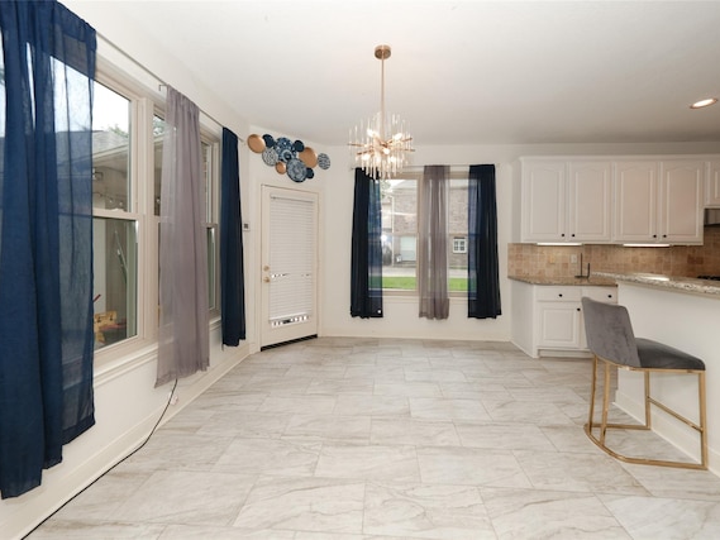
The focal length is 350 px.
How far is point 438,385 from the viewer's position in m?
3.29

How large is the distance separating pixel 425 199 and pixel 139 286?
11.4ft

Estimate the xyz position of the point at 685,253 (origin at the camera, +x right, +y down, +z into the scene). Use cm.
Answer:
(429, -22, 448)

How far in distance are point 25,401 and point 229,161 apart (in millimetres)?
2595

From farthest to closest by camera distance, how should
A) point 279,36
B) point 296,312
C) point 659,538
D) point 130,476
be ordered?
point 296,312 → point 279,36 → point 130,476 → point 659,538

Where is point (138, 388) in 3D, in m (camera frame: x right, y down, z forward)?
(-1.45, 0.78, 2.37)

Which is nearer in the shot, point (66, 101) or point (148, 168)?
point (66, 101)

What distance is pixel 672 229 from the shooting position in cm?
414

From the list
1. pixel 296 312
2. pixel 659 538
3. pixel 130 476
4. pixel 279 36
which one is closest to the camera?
pixel 659 538

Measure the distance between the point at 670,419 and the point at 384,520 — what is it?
6.73ft

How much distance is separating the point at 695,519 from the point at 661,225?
371 cm

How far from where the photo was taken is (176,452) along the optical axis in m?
2.24

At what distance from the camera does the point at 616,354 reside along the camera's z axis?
2.06m

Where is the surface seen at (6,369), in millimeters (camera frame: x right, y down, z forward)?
(-1367, 387, 1417)

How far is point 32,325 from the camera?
58.6 inches

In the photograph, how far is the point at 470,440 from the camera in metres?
2.32

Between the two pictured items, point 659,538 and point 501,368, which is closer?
point 659,538

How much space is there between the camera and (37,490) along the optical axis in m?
1.67

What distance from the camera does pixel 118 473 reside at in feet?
6.70

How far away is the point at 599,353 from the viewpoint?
219cm

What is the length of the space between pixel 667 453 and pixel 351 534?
2.03 meters

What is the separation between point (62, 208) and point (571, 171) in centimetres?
481

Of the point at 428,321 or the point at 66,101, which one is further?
the point at 428,321
